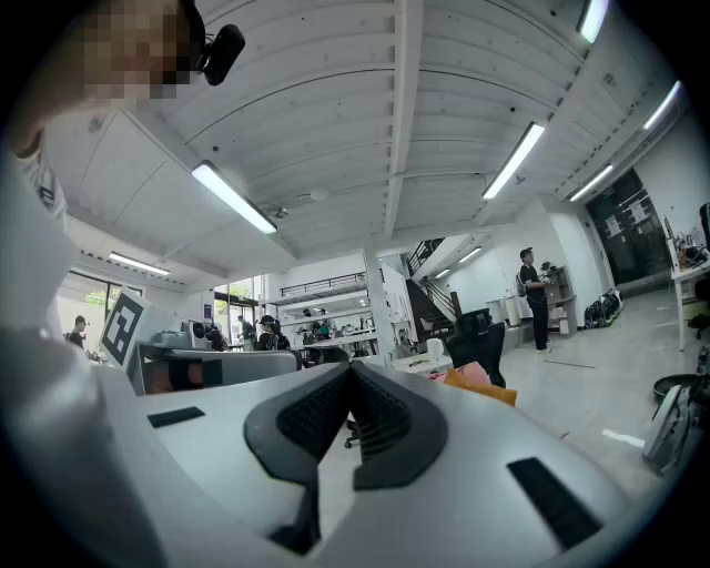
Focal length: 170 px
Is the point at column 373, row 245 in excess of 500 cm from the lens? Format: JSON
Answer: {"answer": false}
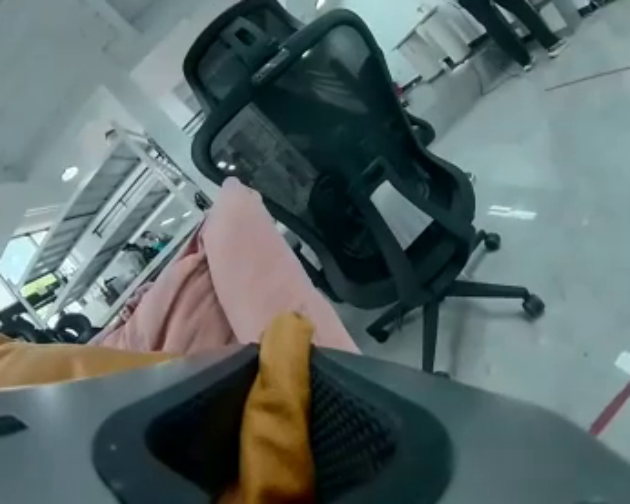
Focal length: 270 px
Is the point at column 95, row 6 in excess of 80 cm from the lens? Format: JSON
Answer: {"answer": true}
